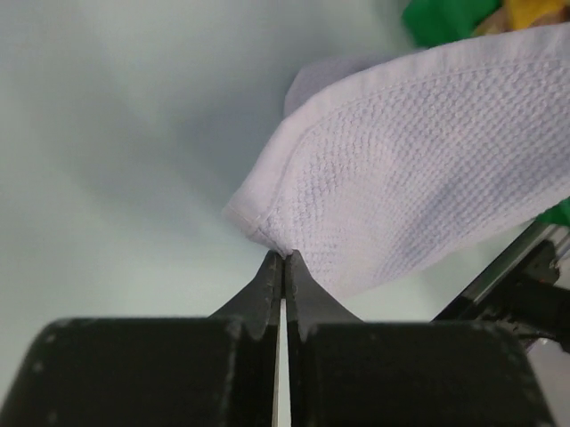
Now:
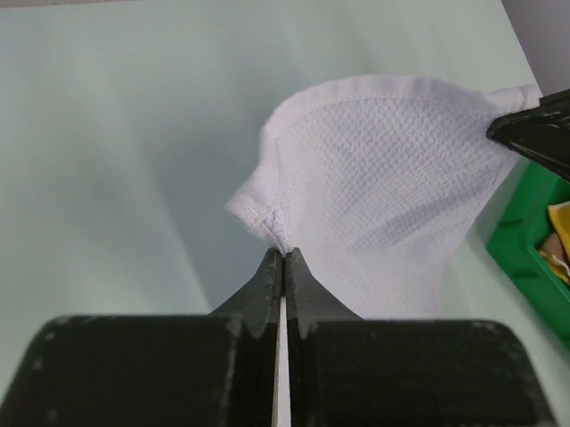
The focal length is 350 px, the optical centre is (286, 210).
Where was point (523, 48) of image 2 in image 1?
out of view
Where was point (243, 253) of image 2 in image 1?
out of view
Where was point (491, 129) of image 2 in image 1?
out of view
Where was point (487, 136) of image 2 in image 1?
out of view
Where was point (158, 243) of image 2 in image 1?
out of view
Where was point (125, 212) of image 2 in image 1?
out of view
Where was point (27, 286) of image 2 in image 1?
out of view
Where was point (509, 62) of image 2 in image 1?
out of view
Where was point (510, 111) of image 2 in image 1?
out of view
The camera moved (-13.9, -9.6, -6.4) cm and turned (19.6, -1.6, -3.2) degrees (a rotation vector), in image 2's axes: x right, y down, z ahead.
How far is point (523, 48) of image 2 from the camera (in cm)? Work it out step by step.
Match in image 1: out of view, so can't triangulate
Depth ≈ 61.8 cm
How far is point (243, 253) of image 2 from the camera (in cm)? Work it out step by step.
Match in image 1: out of view, so can't triangulate
Depth ≈ 31.3 cm
